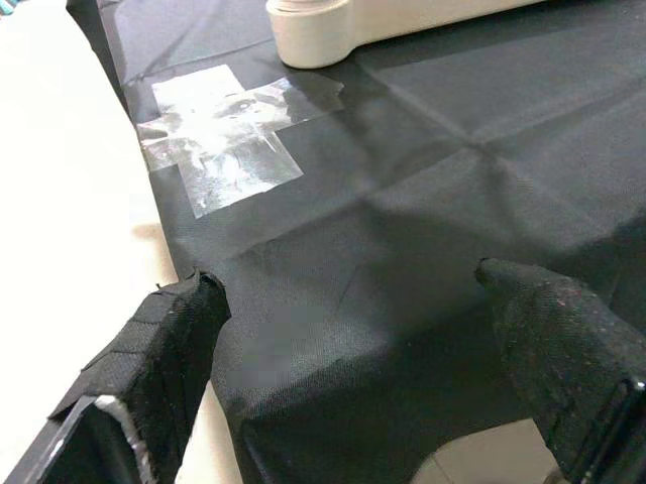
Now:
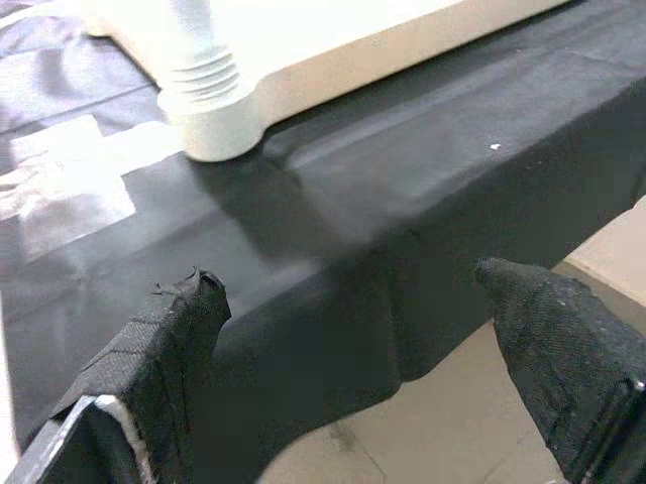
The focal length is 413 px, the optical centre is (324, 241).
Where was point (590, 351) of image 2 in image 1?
on the gripper
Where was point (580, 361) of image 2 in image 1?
on the gripper
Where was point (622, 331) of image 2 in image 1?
on the gripper
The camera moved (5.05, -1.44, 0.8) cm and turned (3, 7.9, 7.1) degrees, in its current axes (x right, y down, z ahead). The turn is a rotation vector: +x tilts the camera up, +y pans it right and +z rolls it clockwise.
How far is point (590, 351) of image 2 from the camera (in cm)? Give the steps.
Same point in image 1: it moves with the camera, so can't triangulate
Depth ≈ 6.6 cm
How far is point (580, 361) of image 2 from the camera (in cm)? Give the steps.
Same point in image 1: it moves with the camera, so can't triangulate
Depth ≈ 6.8 cm
